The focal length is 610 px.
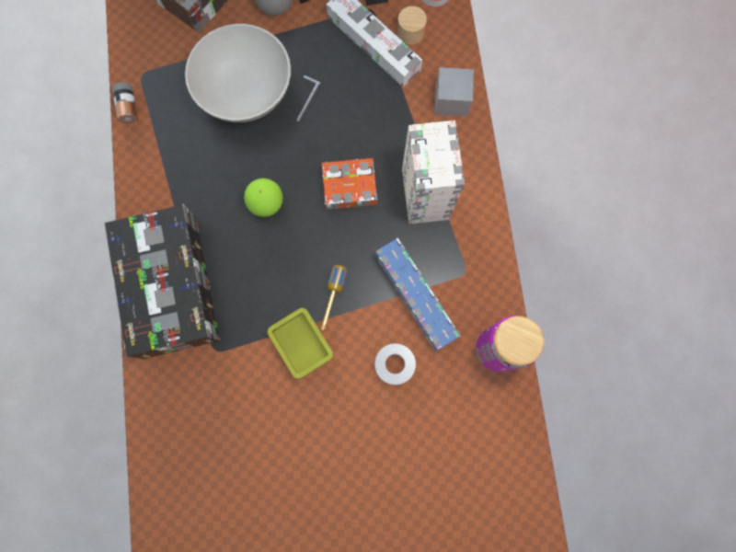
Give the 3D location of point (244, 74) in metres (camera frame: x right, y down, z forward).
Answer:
(-0.219, -0.356, 1.082)

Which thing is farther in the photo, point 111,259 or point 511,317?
point 111,259

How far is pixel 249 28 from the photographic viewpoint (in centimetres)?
104.1

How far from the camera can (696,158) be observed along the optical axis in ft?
6.701

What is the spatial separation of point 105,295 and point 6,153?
0.610 meters

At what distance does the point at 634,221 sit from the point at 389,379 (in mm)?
1377

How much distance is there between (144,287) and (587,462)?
146.6 cm

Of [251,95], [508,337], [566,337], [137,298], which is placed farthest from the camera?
[566,337]

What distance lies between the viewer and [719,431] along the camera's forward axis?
1.869m

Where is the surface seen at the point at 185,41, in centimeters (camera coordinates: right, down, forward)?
(-32.8, -42.1, 109.9)

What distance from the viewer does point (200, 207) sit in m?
1.038

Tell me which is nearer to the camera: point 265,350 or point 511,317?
point 511,317

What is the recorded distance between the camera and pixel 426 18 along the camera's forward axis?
1063 mm

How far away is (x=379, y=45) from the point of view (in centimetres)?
105.5

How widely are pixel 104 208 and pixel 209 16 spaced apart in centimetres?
111.1

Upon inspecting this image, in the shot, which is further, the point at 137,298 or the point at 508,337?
the point at 137,298

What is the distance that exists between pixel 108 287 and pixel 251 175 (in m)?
1.128

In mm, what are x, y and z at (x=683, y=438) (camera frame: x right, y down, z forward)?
(962, 496, 1865)

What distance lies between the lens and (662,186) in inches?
79.67

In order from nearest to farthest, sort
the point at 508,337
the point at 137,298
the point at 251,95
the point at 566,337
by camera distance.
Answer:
1. the point at 508,337
2. the point at 137,298
3. the point at 251,95
4. the point at 566,337

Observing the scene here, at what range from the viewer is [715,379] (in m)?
1.900

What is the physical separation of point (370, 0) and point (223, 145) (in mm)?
374

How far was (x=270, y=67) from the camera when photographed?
42.28 inches
